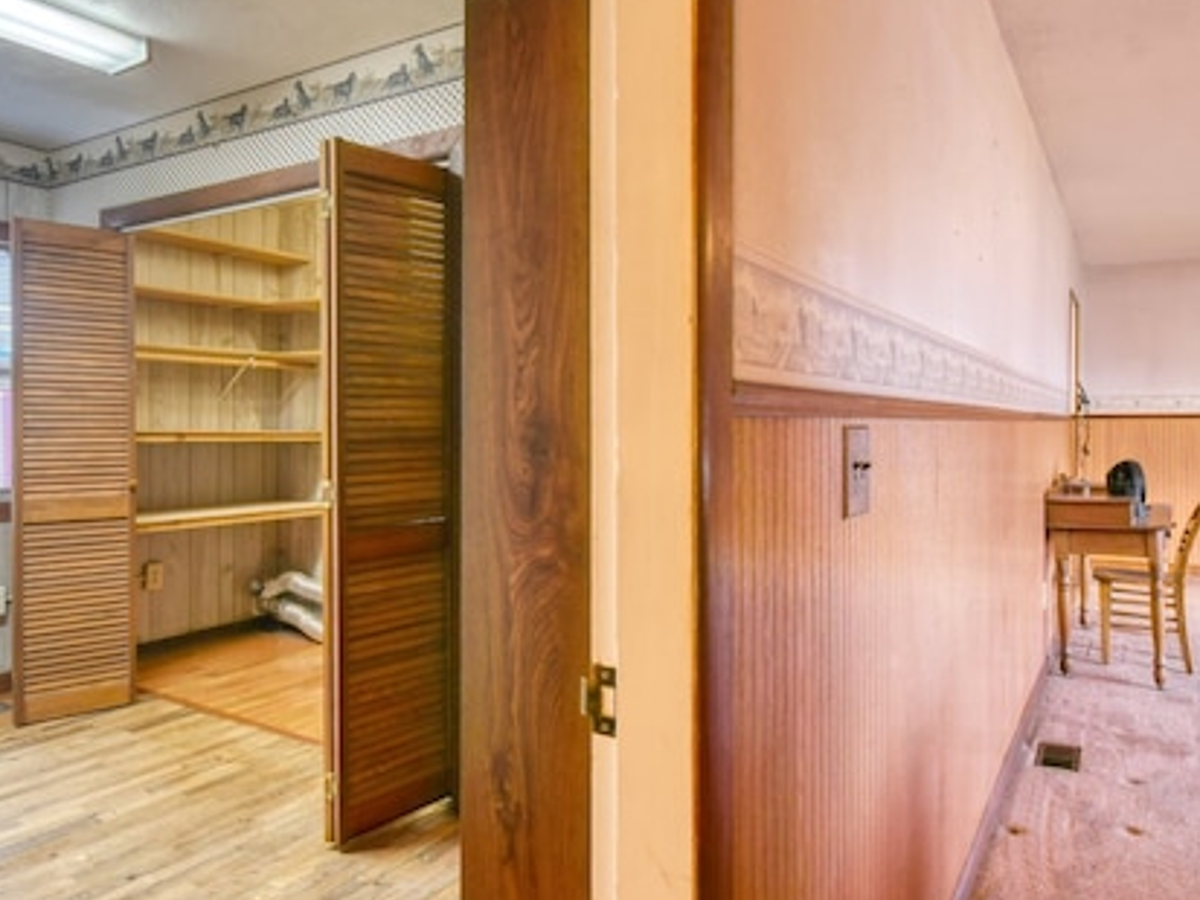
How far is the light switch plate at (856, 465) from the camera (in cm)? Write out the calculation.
Endpoints: (858, 424), (858, 517)
True size: about 13.8 cm
Size in the image = 517 - 424 = 93 px
Focal length: about 840 px
Distance = focal length * true size / size in the image = 840 * 13.8 / 93 = 124.6 cm
